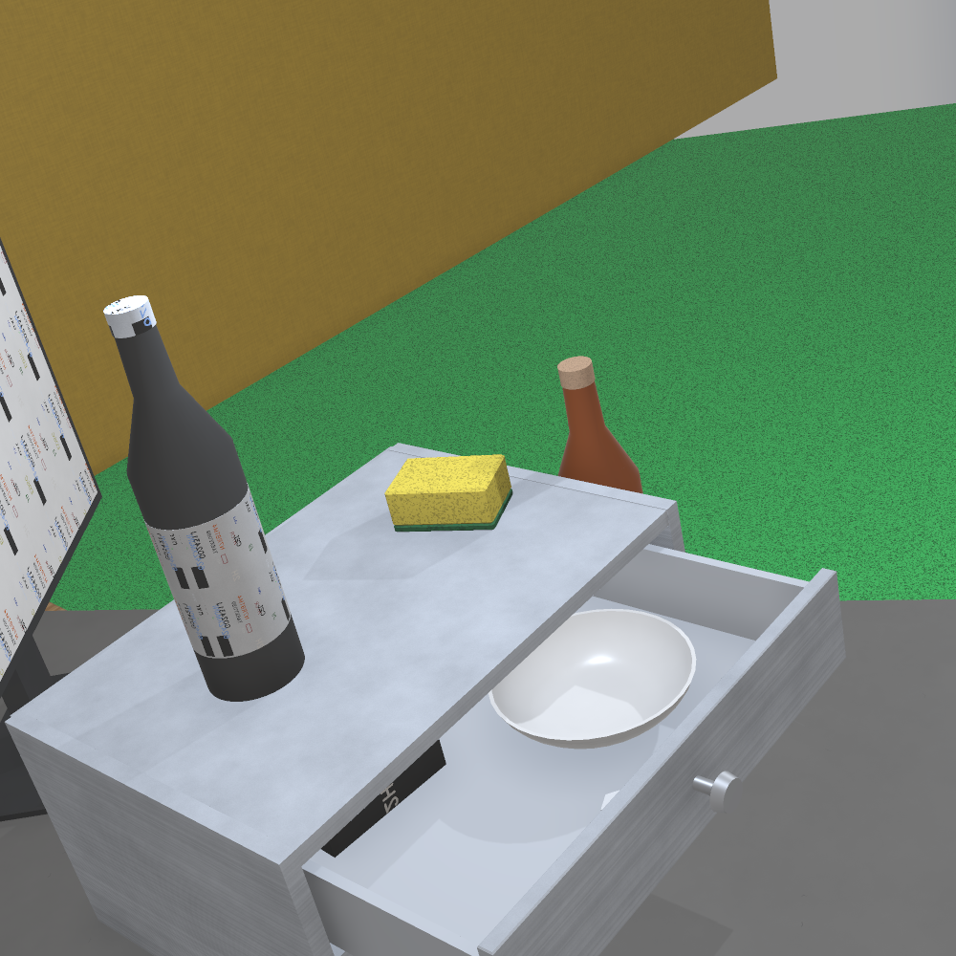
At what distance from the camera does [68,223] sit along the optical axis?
3.64 metres

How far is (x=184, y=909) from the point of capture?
1.01 m

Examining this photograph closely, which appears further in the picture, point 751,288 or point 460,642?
point 751,288

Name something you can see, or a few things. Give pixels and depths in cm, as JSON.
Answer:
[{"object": "bowl", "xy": [597, 680], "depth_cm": 110.7}, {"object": "sponge", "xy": [449, 493], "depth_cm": 115.4}]

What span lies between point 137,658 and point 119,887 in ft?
0.58

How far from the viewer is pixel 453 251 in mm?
4688

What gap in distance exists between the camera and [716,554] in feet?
9.35

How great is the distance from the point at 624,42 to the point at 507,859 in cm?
459.4

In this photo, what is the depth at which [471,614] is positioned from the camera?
41.69 inches

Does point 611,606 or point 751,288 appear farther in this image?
point 751,288

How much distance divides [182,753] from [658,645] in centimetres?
37.5

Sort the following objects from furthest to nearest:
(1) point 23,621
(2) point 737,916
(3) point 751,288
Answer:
(3) point 751,288, (1) point 23,621, (2) point 737,916

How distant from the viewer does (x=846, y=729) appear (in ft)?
3.85

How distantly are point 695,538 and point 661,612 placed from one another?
177.4 cm

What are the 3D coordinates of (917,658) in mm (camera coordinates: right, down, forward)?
(389, 159, 1234)

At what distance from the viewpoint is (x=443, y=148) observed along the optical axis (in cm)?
456.5

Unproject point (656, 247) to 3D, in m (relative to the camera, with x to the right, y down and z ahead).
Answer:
(0.570, -0.737, 4.457)

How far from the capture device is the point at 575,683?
3.640 feet
